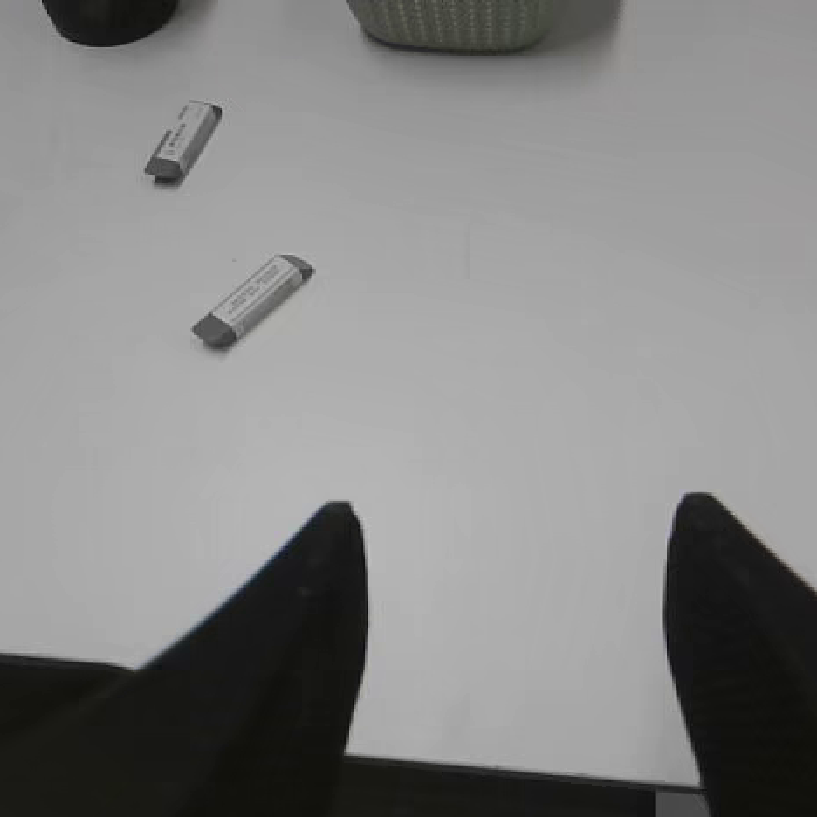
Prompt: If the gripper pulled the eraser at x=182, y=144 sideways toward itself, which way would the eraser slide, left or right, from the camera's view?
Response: right

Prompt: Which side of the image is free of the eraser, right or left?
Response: right

